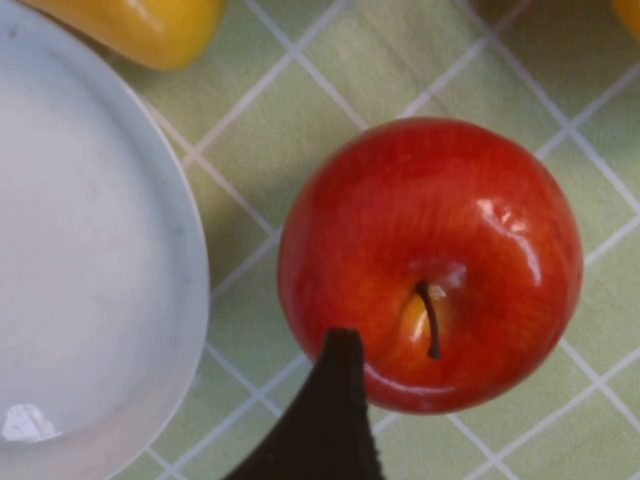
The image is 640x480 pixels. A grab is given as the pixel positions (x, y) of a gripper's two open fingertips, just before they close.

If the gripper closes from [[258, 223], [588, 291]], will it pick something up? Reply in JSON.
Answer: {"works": true}

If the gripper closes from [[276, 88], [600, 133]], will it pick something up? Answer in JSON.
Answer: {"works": false, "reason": "slips"}

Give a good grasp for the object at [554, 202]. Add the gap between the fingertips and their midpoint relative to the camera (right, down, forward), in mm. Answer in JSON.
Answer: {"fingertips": [[270, 332], [585, 187]], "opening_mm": 90, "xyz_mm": [27, 2, 160]}

